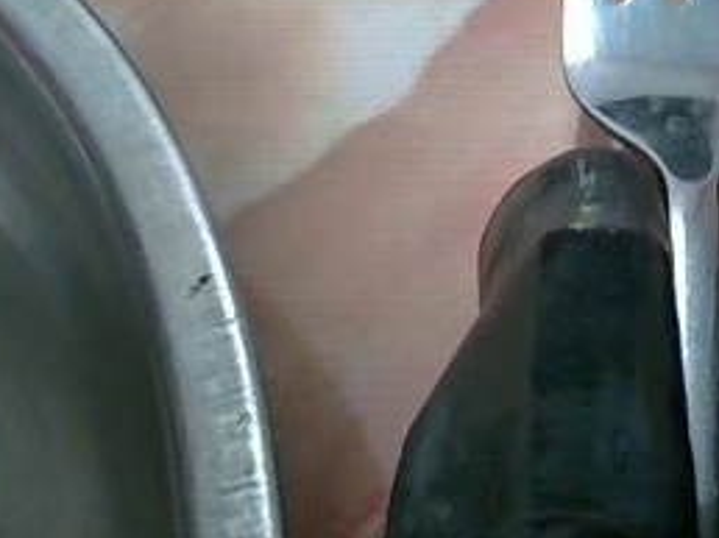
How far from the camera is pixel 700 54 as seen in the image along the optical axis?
11.8 cm

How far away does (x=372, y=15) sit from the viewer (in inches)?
5.04

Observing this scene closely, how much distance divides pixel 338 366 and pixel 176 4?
0.179 feet

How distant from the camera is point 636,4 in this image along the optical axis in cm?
12.3

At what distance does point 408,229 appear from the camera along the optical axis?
112 mm

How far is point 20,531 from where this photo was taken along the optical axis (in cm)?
10.5

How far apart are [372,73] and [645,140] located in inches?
1.22

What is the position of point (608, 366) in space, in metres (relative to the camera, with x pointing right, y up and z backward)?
(0.015, -0.006, -0.066)

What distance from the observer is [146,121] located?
0.315 feet

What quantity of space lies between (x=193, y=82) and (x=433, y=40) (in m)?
0.03

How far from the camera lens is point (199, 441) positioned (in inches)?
3.12

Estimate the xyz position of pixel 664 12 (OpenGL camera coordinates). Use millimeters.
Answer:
(34, 29, -122)

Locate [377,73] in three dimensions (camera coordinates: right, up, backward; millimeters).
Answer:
(2, 21, -123)

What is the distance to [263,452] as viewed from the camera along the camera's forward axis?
0.08 meters

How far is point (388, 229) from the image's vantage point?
4.43 inches

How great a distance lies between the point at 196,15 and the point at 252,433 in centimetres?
7.1
